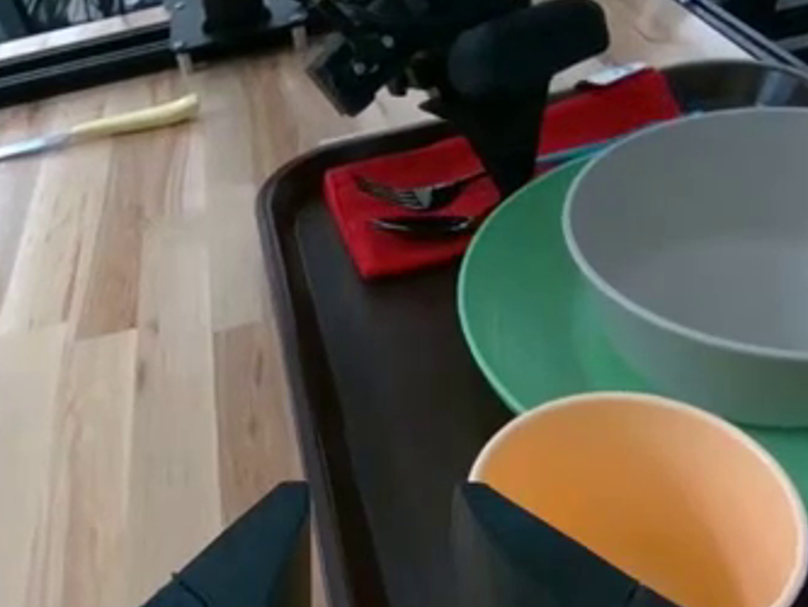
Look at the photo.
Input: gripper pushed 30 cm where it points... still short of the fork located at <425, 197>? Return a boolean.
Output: True
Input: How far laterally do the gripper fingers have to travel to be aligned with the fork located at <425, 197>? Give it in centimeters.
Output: Right: 5.3 cm.
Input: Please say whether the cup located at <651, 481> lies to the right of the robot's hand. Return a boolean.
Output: True
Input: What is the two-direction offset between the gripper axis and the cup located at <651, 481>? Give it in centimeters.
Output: Right: 9.4 cm / down: 5.7 cm.
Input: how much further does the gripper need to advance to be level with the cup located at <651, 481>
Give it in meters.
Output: 0.127 m.
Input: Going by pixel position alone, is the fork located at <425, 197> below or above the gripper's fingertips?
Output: Above.
